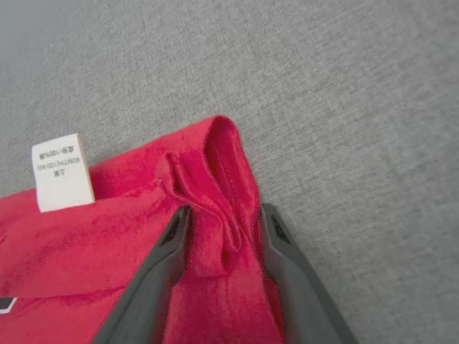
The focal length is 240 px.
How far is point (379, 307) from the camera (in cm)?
7.1
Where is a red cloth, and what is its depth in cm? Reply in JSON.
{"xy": [57, 258], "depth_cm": 10.9}
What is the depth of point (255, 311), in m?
0.084
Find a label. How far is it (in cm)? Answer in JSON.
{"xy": [63, 187], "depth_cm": 10.5}
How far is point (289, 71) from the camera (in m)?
0.095
